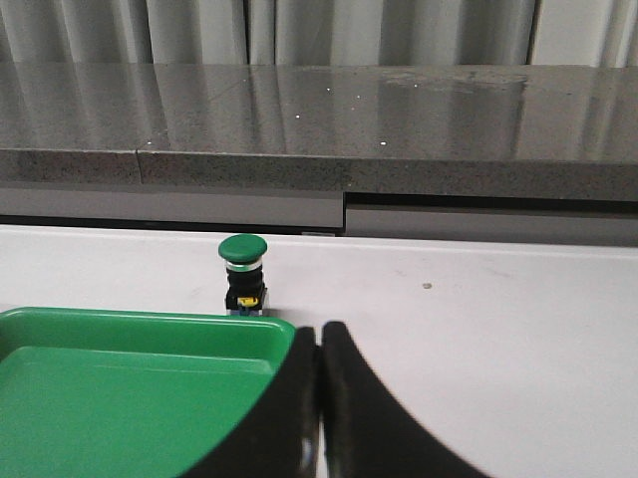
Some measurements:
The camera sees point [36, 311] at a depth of 39.6 centimeters.
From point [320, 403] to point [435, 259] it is 44.4 centimeters.
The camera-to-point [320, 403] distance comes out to 8.5 centimeters.
